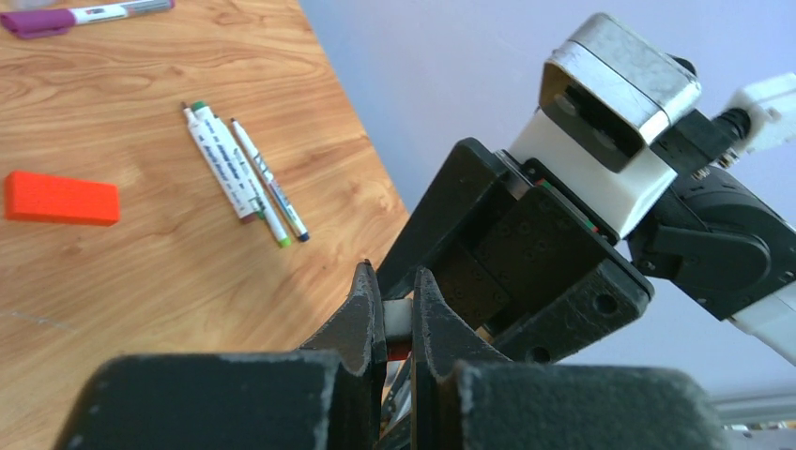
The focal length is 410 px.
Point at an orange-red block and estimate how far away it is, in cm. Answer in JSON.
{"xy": [45, 197], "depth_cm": 22.4}
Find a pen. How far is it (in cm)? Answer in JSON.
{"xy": [285, 206], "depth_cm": 38.7}
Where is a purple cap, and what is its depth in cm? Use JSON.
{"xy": [48, 22], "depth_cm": 26.1}
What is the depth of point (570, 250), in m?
0.159
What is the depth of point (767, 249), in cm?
19.4
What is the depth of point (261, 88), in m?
0.429
